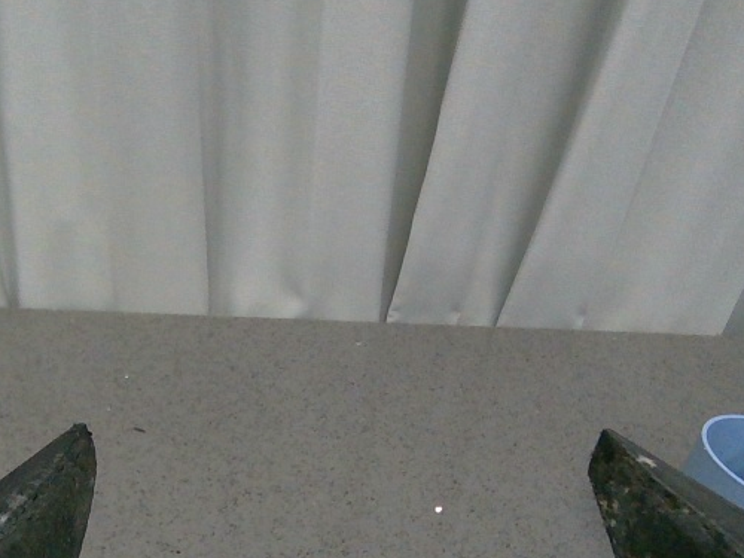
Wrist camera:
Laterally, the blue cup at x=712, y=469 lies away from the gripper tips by 249mm right.
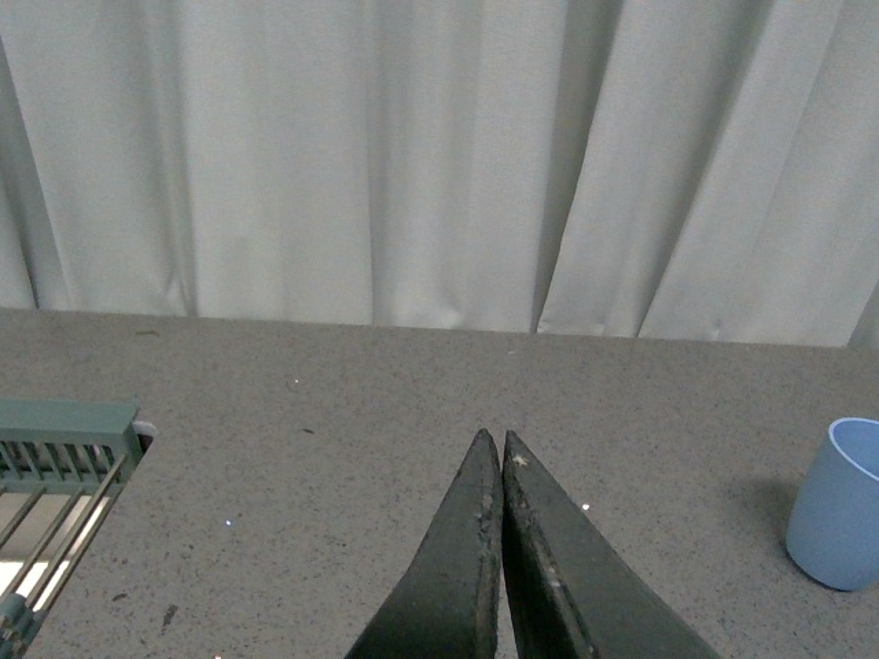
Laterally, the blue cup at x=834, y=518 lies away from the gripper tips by 256mm right.
